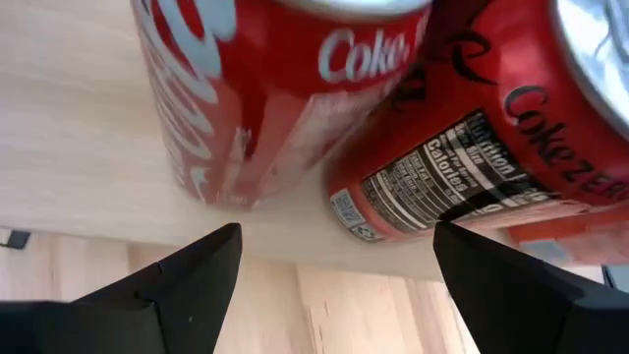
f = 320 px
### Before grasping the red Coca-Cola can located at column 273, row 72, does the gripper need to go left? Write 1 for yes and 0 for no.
1

